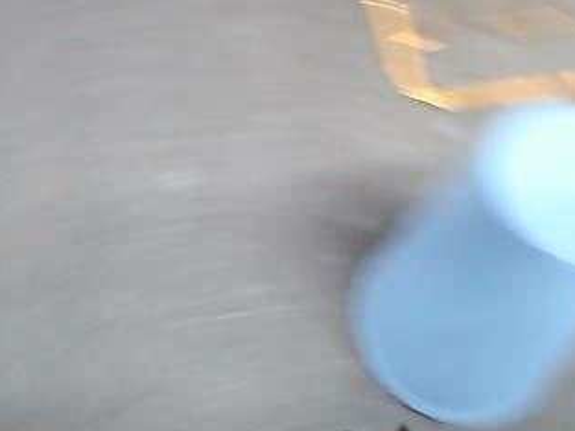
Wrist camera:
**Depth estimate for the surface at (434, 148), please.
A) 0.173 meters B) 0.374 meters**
B) 0.374 meters

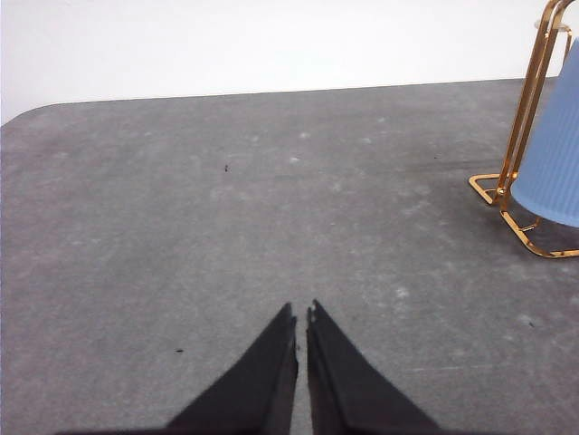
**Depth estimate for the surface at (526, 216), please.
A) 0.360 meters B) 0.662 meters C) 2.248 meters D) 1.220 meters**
A) 0.360 meters

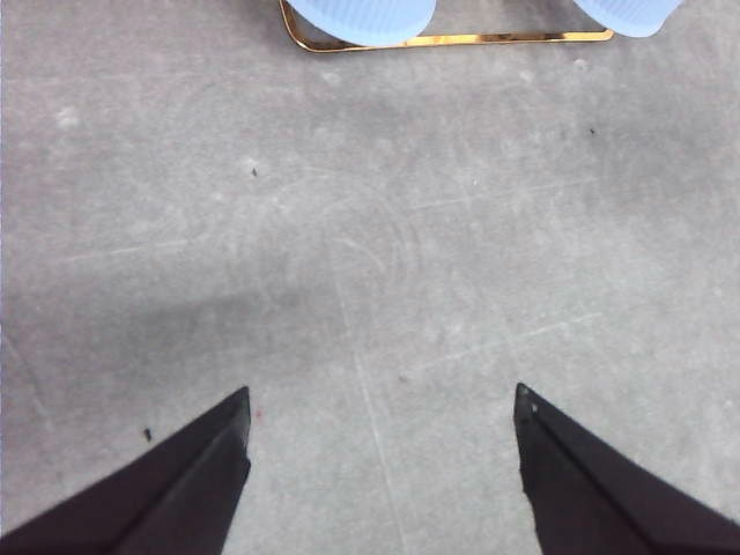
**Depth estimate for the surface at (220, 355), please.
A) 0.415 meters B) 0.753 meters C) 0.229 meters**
C) 0.229 meters

